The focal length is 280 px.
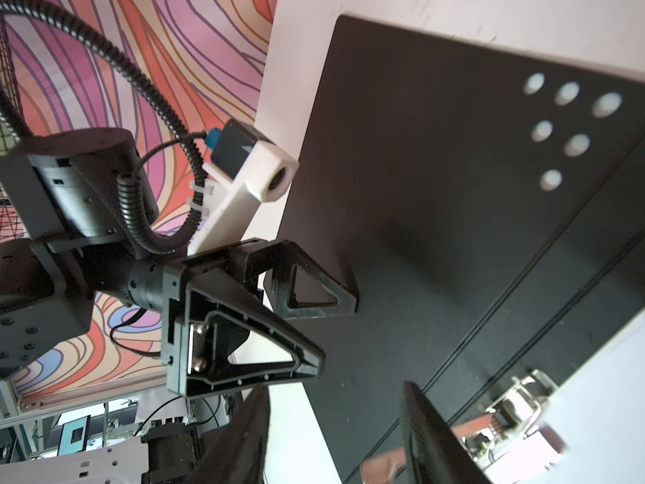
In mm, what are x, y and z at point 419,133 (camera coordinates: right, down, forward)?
(63, -66, 179)

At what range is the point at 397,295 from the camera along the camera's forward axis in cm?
19.5

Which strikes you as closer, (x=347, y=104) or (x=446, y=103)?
(x=446, y=103)

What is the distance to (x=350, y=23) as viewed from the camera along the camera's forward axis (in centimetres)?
23.8

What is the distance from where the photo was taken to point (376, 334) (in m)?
0.21

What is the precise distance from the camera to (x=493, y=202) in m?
0.14

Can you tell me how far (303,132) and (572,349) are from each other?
0.28m

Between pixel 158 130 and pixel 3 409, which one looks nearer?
pixel 158 130

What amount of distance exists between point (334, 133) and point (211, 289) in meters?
0.17

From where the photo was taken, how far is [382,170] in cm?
20.8

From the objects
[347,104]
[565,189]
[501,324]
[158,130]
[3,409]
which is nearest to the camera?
[565,189]

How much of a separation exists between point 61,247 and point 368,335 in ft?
0.75

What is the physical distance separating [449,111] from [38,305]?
29.0cm

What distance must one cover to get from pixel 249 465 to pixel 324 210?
0.22 metres

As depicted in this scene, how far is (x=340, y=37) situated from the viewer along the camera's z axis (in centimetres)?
25.0

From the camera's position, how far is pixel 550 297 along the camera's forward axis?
0.396 ft

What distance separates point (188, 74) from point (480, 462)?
1.739 feet

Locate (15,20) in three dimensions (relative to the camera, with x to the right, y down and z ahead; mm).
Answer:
(-354, -240, 331)

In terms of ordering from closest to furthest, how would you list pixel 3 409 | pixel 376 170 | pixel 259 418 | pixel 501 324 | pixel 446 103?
1. pixel 259 418
2. pixel 501 324
3. pixel 446 103
4. pixel 376 170
5. pixel 3 409

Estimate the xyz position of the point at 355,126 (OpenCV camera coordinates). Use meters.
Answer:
(0.028, -0.091, 0.233)

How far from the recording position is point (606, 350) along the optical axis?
0.10 metres

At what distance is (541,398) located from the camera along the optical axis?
12.3cm

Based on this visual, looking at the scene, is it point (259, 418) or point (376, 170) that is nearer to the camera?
point (259, 418)
